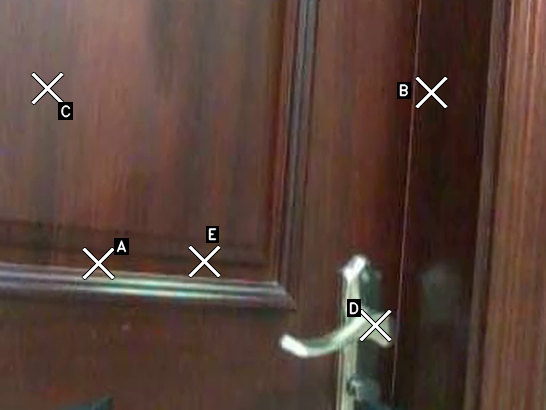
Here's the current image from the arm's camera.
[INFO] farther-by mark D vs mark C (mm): 74
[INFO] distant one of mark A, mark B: mark B
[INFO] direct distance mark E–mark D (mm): 164
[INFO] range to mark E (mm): 473
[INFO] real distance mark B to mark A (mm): 339
